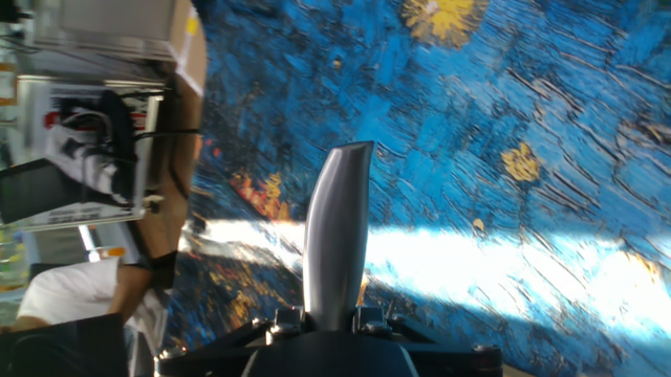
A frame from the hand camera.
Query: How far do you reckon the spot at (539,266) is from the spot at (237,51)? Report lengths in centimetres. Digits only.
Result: 40
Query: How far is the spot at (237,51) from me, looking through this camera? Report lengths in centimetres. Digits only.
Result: 54
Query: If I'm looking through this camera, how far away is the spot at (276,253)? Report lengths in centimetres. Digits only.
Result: 50
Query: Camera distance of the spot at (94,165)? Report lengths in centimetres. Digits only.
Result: 240
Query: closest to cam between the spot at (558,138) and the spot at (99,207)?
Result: spot at (558,138)
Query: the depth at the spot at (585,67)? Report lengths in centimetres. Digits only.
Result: 25
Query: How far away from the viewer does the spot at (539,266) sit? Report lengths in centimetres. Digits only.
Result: 28
